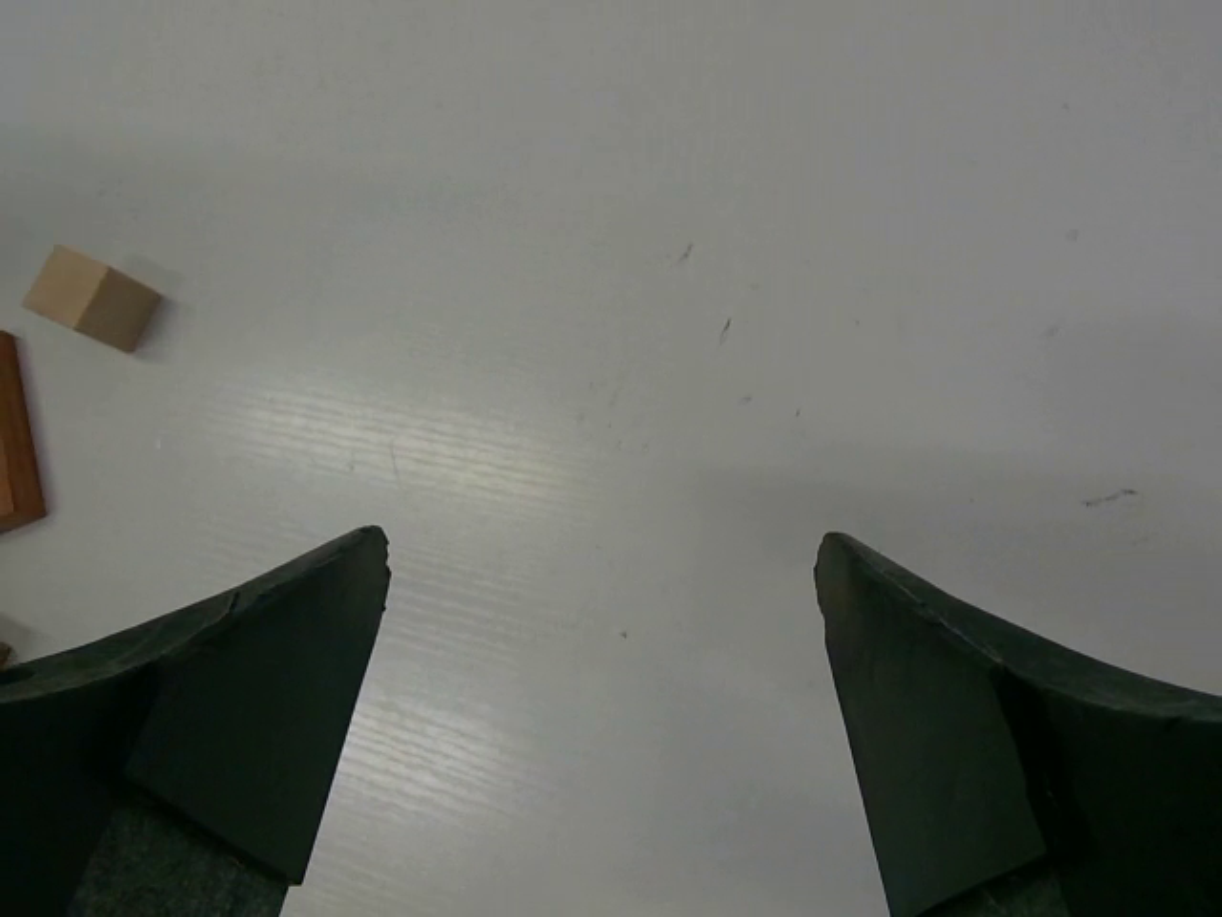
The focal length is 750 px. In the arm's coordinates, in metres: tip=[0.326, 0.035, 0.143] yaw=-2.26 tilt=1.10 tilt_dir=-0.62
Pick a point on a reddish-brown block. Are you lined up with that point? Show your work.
Reddish-brown block: pixel (23, 505)
Where the gripper would land if lowered straight down: (665, 580)
Error right in the image ≈ -0.266 m
Error up in the image ≈ 0.031 m
Image right, in the arm's axes = (cos(yaw), sin(yaw)) = (cos(-2.26), sin(-2.26)) = (-0.636, -0.772)
Image up, in the arm's axes = (-sin(yaw), cos(yaw)) = (0.772, -0.636)
Move = error right × image right + error up × image up = -0.266 × (-0.636, -0.772) + 0.031 × (0.772, -0.636) = (0.193, 0.186) m
Goal = tip + move = (0.326, 0.035) + (0.193, 0.186) = (0.519, 0.221) m
Distance to move = √(0.193² + 0.186²) = 0.268 m
Lined up (within 0.02 m)? 0.268 ≥ 0.02, so no
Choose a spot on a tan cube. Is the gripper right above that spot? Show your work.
Tan cube: pixel (79, 291)
Where the gripper would land if lowered straight down: (665, 580)
Error right in the image ≈ -0.233 m
Error up in the image ≈ 0.115 m
Image right, in the arm's axes = (cos(yaw), sin(yaw)) = (cos(-2.26), sin(-2.26)) = (-0.636, -0.772)
Image up, in the arm's axes = (-sin(yaw), cos(yaw)) = (0.772, -0.636)
Move = error right × image right + error up × image up = -0.233 × (-0.636, -0.772) + 0.115 × (0.772, -0.636) = (0.237, 0.107) m
Goal = tip + move = (0.326, 0.035) + (0.237, 0.107) = (0.563, 0.142) m
Distance to move = √(0.237² + 0.107²) = 0.260 m
Lined up (within 0.02 m)? 0.260 ≥ 0.02, so no
